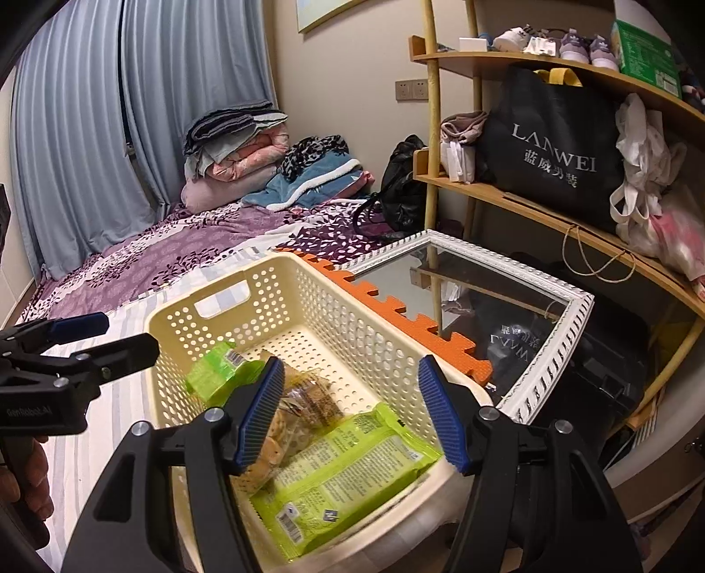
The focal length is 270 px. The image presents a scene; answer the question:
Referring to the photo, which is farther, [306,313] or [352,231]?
[352,231]

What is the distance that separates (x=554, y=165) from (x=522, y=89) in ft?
0.507

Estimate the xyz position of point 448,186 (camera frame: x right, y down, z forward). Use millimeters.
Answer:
(216, -233, 550)

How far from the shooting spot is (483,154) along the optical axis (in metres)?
0.522

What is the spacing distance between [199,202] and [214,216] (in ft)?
0.630

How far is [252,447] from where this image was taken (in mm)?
71

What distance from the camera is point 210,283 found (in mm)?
279

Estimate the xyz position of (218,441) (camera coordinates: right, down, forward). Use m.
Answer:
(-0.039, 0.044, 0.064)

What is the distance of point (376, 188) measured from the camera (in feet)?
3.930

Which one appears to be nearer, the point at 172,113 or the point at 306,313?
the point at 306,313

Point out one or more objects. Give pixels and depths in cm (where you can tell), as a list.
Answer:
- small green snack pack [216, 370]: 21.7 cm
- large green pack [348, 472]: 16.5 cm
- white-framed mirror [476, 309]
- cream perforated basket [176, 304]: 25.8 cm
- clear biscuit pack [300, 410]

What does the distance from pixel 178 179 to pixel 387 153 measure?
126.0cm

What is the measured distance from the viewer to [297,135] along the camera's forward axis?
1.464 m

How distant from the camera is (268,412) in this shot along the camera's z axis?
0.092 m

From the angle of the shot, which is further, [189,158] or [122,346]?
[189,158]

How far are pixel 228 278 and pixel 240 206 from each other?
1.125 metres

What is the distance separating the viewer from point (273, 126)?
1.181 m

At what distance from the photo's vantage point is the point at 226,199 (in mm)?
1259
